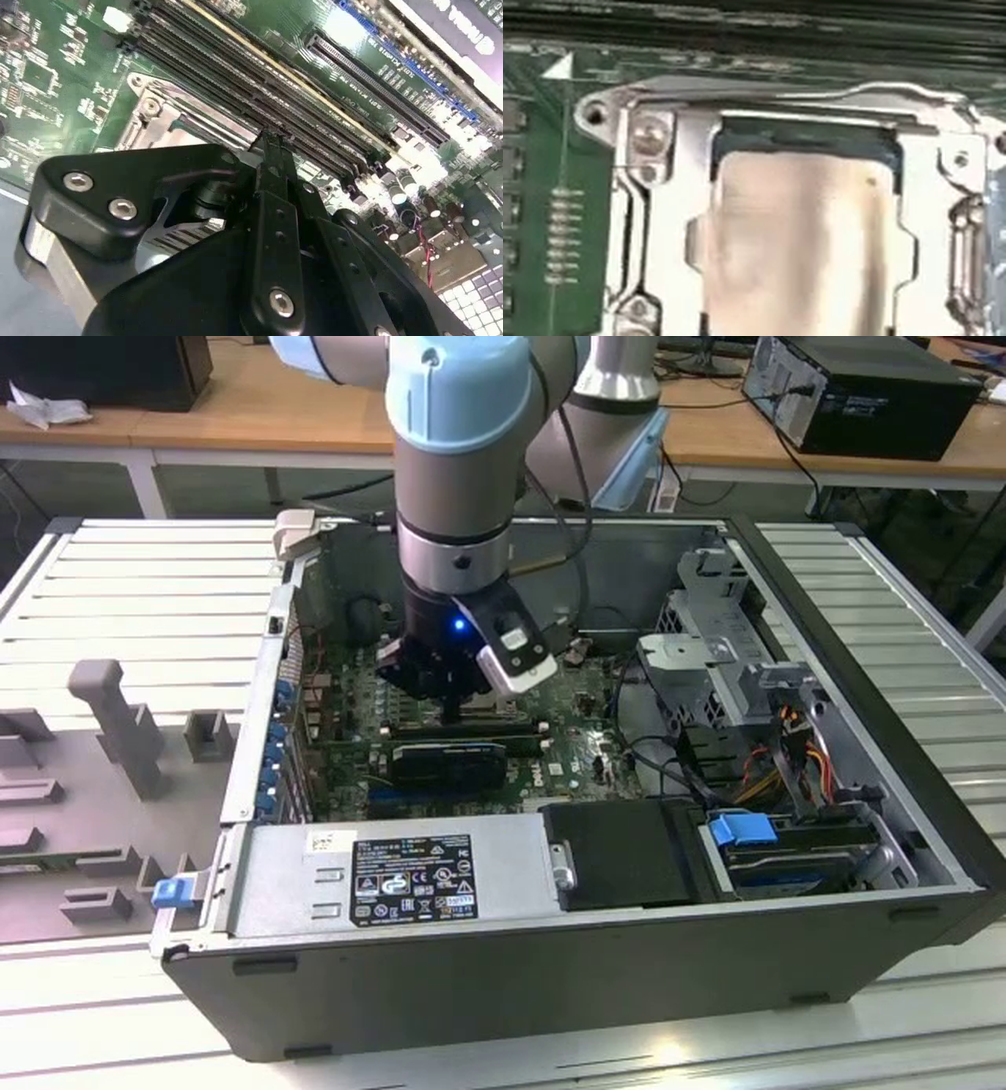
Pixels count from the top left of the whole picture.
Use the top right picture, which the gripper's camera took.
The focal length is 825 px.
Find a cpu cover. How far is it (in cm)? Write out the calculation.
Position in the image: (653, 235)
Opposite edges: (608, 243), (984, 261)
Span in the image = sqrt((984 - 608)^2 + (261 - 243)^2) = 376 px
True span ≈ 8.3 cm
Distance = focal length * true span / span in the image = 825 * 8.3 / 376 = 18.2 cm
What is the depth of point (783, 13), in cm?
18.8
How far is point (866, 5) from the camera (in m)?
0.188
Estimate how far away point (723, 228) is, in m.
0.178
